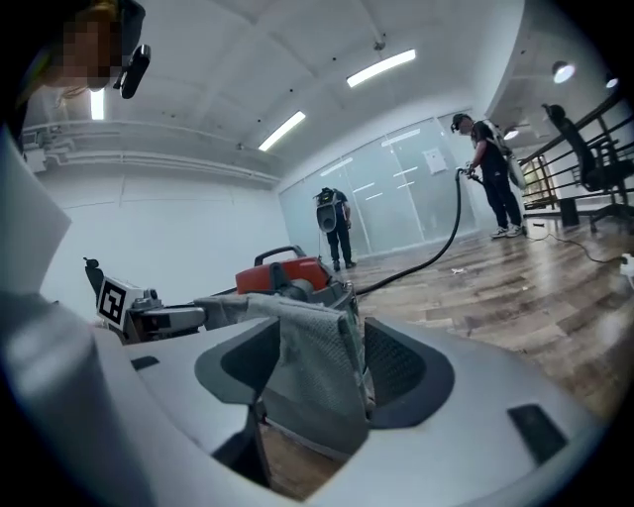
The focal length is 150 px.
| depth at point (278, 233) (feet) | 14.8 |
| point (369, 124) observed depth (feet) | 9.0 |
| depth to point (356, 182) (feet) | 10.6 |
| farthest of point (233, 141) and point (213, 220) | point (213, 220) |
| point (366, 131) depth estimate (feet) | 9.3 |
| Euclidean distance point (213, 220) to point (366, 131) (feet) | 13.5 |
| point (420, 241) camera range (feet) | 8.8 |
